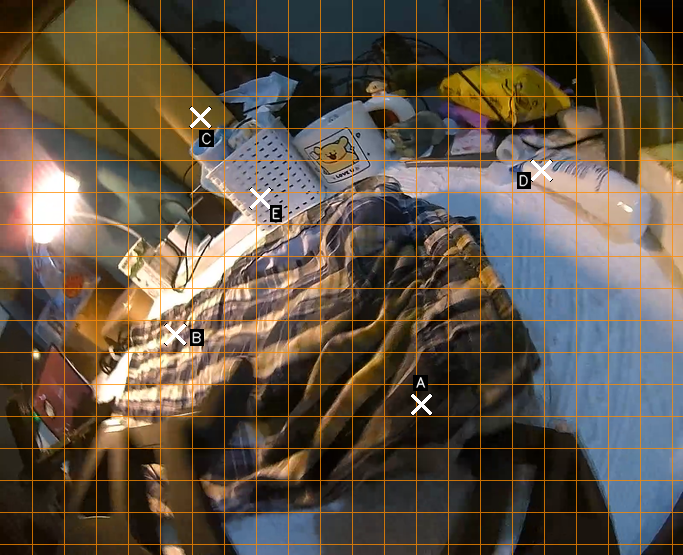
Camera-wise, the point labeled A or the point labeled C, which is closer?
The point labeled A is nearer.
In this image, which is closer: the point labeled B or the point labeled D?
That's the point labeled D.
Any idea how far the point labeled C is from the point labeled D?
About 39cm, straight-line.
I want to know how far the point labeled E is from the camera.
Estimated at 29cm.
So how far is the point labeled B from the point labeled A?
Close to 29cm.
